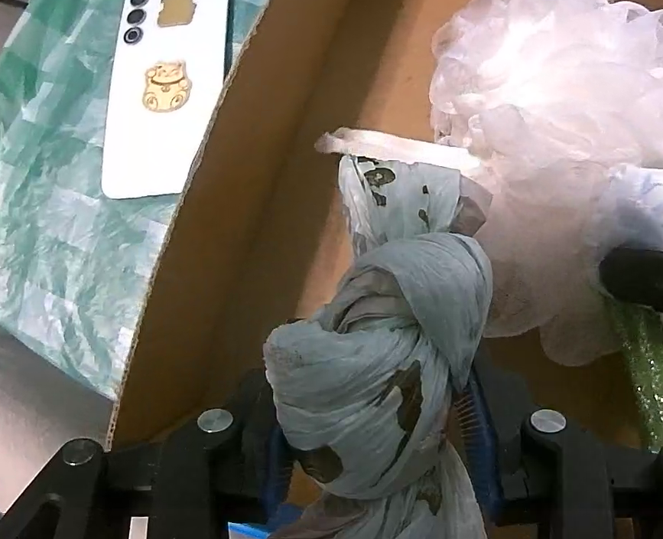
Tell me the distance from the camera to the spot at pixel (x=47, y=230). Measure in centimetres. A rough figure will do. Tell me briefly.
24 centimeters from the camera.
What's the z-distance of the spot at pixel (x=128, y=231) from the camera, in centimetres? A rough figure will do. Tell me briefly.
It's 24 centimeters away.
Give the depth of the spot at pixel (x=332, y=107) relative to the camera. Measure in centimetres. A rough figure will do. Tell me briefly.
24 centimeters or so.
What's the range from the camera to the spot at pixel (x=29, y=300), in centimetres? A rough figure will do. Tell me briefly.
Depth: 24 centimeters.
